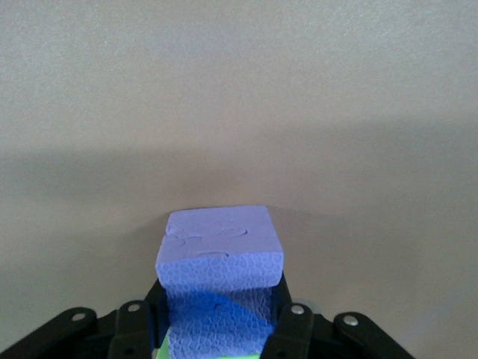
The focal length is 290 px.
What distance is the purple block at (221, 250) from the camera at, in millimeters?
~131 mm
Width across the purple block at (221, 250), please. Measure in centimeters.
~5.6 cm
